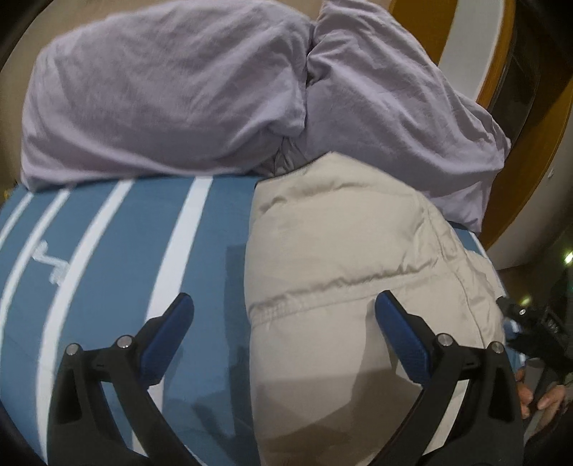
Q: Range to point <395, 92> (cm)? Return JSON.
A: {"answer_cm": 26.3}
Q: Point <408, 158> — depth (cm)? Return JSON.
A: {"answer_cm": 30.3}
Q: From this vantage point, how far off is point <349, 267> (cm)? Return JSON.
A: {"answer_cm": 11.6}
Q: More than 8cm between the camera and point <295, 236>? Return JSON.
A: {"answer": true}
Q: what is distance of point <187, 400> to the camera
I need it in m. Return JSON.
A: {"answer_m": 0.129}
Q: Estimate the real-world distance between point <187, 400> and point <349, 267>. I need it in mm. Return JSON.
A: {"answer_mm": 165}
